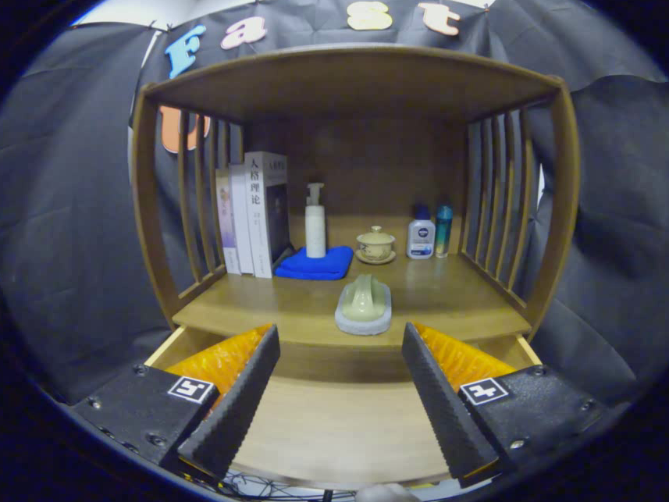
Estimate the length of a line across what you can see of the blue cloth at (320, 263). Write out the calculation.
Real size ≈ 14.2 cm
Edge pixels: (281, 263), (350, 263)
Size in the image = 350 − 281 = 69 px
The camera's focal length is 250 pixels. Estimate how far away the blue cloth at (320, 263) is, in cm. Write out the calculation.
Distance = focal length × real size / size in the image = 250 × 14.2 / 69 = 51.4 cm
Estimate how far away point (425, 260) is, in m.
0.573
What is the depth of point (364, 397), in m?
0.291
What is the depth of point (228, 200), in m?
0.436
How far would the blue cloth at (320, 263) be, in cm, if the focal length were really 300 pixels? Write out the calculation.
Distance = focal length × real size / size in the image = 300 × 14.2 / 69 = 61.7 cm
